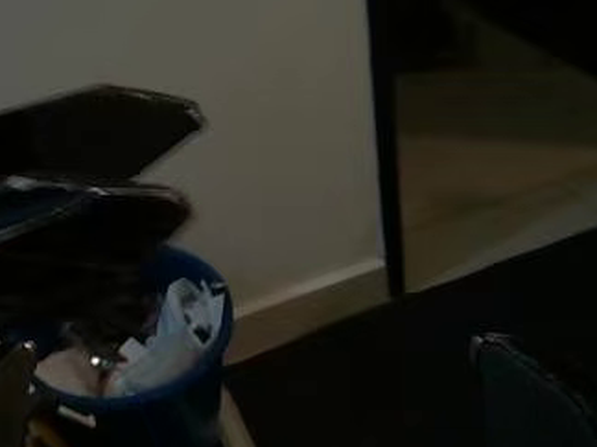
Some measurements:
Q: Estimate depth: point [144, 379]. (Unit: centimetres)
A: 92.0
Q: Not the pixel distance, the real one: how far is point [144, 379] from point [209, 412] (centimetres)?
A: 10.2
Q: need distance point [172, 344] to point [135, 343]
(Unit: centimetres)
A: 9.5
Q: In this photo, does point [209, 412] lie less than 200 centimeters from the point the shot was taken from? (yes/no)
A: Yes.
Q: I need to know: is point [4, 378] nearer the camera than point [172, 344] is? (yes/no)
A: Yes.
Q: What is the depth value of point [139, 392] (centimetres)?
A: 86.5
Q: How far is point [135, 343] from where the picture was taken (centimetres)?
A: 99.4
